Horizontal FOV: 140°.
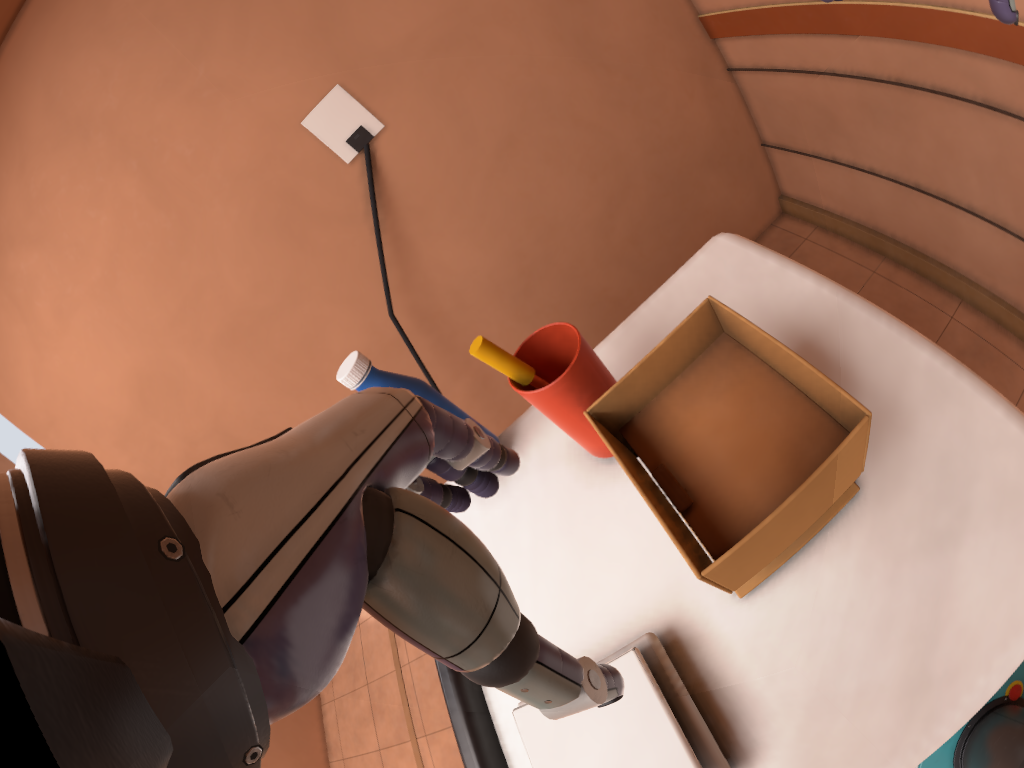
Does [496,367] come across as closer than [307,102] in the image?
Yes

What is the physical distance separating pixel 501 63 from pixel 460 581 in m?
1.226

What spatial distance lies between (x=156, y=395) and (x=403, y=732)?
1.622 meters

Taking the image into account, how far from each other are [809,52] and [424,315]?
4.732 ft

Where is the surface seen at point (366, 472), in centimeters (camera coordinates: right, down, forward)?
(-3.0, 1.8, 8.2)

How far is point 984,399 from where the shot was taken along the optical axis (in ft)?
0.607

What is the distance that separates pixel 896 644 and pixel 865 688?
0.125ft

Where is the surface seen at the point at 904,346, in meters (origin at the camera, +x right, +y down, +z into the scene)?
(0.357, -0.034, 0.261)

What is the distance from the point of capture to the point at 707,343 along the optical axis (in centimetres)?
30.3

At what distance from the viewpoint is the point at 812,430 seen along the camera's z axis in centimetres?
21.7

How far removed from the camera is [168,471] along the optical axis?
4.046 feet

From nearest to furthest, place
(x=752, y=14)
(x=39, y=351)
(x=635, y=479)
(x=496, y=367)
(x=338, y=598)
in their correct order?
(x=338, y=598)
(x=635, y=479)
(x=496, y=367)
(x=752, y=14)
(x=39, y=351)

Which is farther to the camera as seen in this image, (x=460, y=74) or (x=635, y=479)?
(x=460, y=74)

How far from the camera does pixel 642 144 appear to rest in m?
1.143

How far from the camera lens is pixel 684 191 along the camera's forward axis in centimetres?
127.7

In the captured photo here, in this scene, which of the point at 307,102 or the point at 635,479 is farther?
the point at 307,102

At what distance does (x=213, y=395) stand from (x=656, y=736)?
57.85 inches

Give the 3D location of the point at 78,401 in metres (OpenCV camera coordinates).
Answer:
(-1.598, 0.065, 0.946)

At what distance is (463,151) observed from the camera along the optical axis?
102.1 cm

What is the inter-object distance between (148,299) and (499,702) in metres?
1.362

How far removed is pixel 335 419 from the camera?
0.092 metres

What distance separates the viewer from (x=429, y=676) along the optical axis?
1385 millimetres

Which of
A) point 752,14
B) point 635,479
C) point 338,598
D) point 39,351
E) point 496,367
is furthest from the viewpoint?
point 39,351
